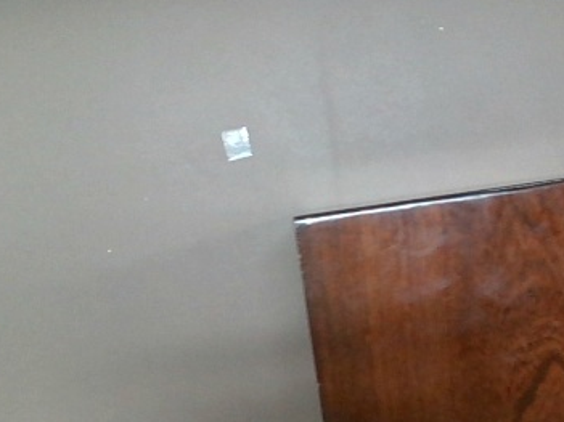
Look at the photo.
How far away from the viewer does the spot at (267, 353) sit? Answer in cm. Approx. 62.1 centimetres
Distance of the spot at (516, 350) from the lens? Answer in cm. Approx. 39.9 centimetres
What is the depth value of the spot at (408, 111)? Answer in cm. Approx. 60.9 centimetres
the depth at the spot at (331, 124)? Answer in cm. Approx. 61.5 centimetres
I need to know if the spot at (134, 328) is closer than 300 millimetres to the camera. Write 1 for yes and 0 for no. 0
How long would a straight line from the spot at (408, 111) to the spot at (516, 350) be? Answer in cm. Approx. 28.5 centimetres
